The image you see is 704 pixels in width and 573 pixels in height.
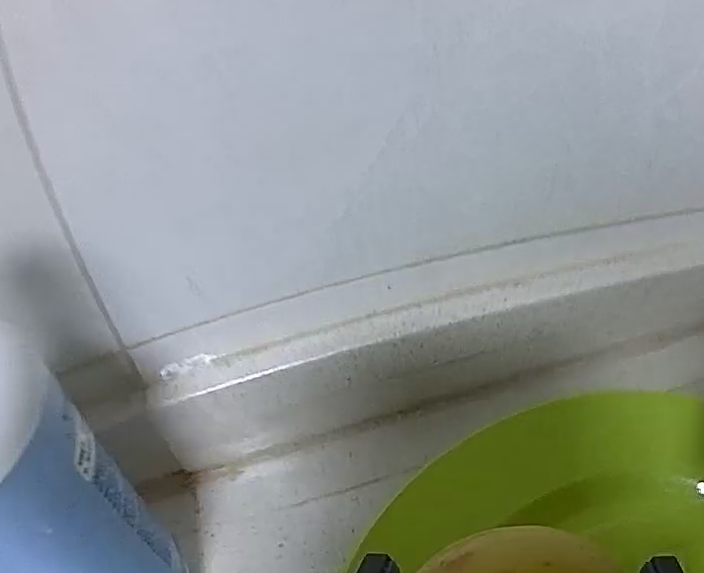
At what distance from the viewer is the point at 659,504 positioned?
189 mm

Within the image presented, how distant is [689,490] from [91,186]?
233mm

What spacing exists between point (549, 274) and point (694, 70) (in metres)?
0.102

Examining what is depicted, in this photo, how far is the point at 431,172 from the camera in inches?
8.16

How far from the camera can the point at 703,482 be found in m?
0.187

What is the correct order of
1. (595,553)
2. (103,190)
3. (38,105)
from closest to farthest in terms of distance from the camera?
1. (595,553)
2. (38,105)
3. (103,190)

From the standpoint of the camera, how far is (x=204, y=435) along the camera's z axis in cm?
23.6

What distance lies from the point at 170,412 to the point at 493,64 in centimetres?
16.9

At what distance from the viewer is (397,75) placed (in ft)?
0.602

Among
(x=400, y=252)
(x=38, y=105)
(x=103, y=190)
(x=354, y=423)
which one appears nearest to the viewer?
(x=38, y=105)

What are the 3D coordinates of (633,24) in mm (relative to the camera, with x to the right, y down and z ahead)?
(89, -96, 181)

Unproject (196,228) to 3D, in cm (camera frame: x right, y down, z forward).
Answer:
(-5.3, -2.1, 20.1)

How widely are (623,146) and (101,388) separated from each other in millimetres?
220

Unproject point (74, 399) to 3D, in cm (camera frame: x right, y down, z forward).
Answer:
(-11.3, 3.8, 22.4)

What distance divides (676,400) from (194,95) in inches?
8.00

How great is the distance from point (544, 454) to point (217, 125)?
0.158 m

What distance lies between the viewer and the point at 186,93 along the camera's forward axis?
0.173 meters

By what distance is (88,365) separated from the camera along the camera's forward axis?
0.221m

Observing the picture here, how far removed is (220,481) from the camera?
243 mm

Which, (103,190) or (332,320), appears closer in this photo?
(103,190)

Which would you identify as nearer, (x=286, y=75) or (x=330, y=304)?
(x=286, y=75)

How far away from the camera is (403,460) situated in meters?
0.236
